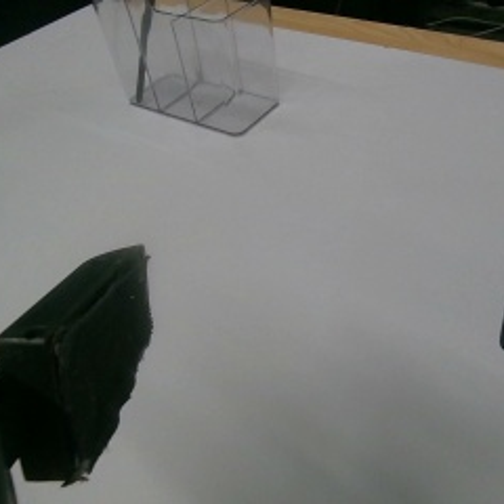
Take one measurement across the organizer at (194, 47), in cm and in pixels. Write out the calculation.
Actual size ≈ 12.8 cm
Edges: (118, 67), (274, 67)
Apparent size = 274 - 118 = 156 px
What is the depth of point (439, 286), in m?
0.24
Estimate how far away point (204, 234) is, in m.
0.28
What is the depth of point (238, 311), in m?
0.24
